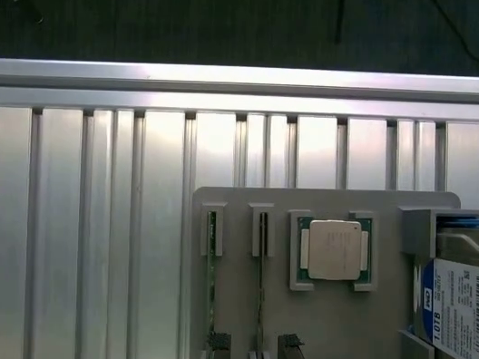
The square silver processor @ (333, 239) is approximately 1.5 inches in width.
